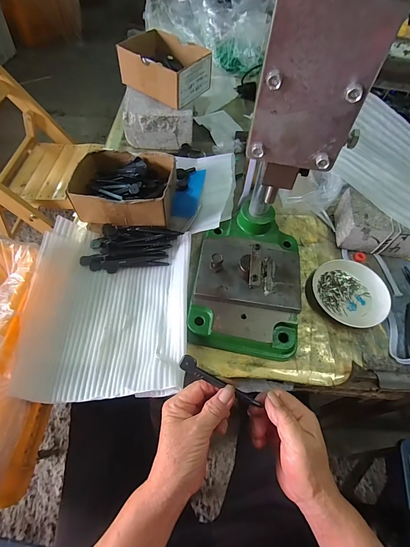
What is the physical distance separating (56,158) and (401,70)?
1.042m

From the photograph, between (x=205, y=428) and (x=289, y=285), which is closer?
(x=205, y=428)

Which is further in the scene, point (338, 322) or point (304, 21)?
point (338, 322)

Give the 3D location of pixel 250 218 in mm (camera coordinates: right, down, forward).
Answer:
(74, -90, 495)

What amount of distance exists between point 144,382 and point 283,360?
19.5 centimetres

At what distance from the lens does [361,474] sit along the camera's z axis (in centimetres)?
78.1

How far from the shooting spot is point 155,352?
0.402 metres

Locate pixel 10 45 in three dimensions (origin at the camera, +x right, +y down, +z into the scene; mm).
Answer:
(-1193, -1398, 1853)

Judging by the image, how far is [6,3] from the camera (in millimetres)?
1912

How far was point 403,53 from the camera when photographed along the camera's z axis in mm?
229

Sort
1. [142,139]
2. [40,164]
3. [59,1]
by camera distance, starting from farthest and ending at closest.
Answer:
[59,1]
[40,164]
[142,139]

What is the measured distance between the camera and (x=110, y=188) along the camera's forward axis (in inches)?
20.61

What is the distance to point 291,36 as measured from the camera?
0.194 m

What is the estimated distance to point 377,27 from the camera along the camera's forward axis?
182mm

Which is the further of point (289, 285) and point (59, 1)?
point (59, 1)

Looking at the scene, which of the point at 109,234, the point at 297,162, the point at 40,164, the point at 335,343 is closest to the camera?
the point at 297,162

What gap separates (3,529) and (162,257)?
77.6 centimetres

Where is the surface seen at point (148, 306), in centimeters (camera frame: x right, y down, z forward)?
(-8.5, 5.0, 45.2)

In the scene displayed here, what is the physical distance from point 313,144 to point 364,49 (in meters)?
0.069

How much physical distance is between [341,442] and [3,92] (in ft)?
4.736

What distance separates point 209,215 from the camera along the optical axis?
53.4 centimetres

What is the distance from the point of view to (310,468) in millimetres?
275

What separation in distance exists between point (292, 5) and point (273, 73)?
3.7cm
